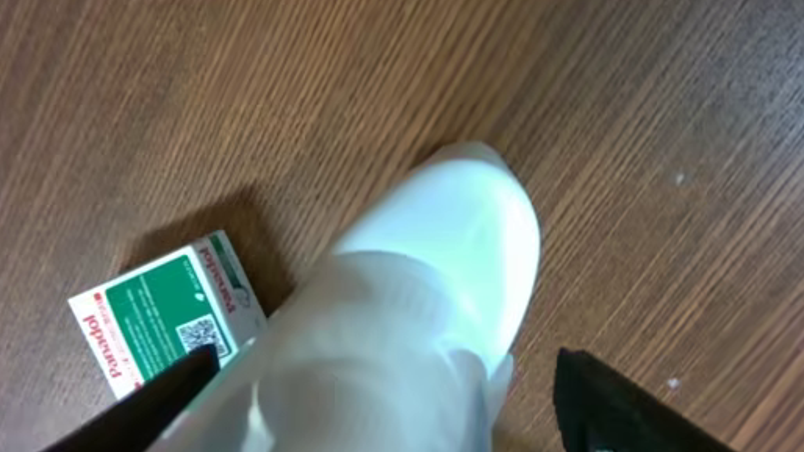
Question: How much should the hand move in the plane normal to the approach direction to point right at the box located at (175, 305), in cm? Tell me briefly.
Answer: It's 7.0 cm to the left and 2.8 cm down.

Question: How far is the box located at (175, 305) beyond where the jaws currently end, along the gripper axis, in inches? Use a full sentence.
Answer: Only counting the approach direction, the box located at (175, 305) is forward of the fingertip plane by 2.1 in.

